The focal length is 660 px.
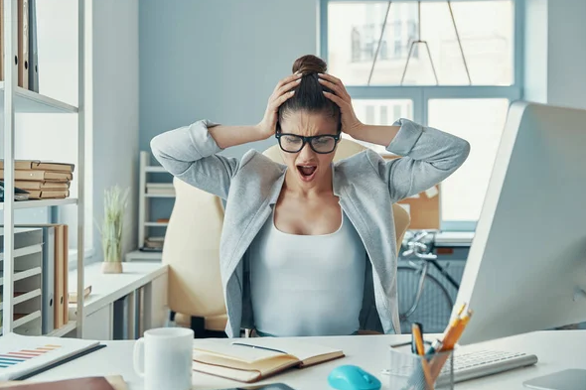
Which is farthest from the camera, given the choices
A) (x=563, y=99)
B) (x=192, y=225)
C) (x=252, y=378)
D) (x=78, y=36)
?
(x=563, y=99)

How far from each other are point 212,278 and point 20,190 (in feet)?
4.51

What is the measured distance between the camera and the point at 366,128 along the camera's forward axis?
5.63ft

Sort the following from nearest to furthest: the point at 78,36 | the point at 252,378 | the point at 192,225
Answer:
the point at 252,378
the point at 78,36
the point at 192,225

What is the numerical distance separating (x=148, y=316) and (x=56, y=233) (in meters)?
1.12

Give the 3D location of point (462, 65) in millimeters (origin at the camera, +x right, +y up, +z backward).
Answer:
(1242, 955, -4849)

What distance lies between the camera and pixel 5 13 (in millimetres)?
1656

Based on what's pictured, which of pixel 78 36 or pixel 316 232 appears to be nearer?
pixel 316 232

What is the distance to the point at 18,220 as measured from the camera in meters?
2.86

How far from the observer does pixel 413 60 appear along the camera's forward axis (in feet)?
15.9

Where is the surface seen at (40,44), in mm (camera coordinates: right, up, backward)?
(-1321, 789, -3447)

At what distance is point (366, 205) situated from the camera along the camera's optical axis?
173 cm

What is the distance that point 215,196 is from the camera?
2981 mm

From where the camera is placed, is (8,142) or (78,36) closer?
(8,142)

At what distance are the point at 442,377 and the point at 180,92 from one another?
3936 mm

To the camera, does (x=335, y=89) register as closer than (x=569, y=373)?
No

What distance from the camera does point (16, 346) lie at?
3.97 ft

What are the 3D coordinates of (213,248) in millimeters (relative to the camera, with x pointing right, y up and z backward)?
(-364, -244, -3005)

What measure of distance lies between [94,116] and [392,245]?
2349 mm

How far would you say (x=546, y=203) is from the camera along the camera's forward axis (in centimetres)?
80

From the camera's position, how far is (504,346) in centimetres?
127

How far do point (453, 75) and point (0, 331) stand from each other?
3923mm

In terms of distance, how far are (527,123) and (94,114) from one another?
3.12 m
